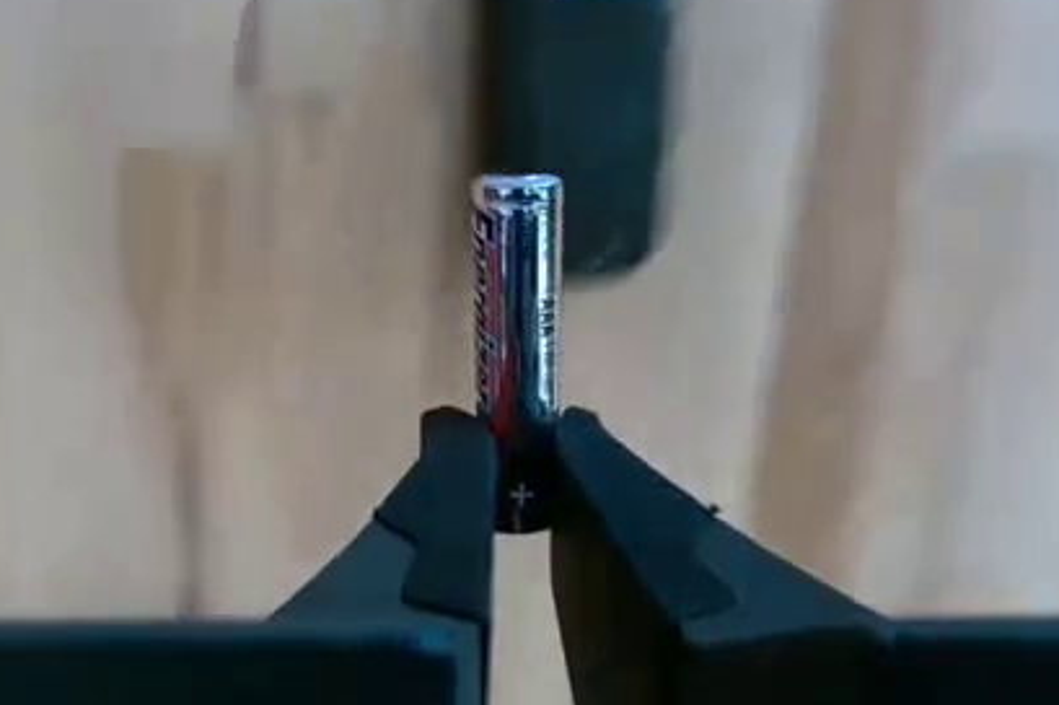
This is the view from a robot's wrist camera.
How long does the battery measure from end to end? Answer in inches. Digits only.

1.6

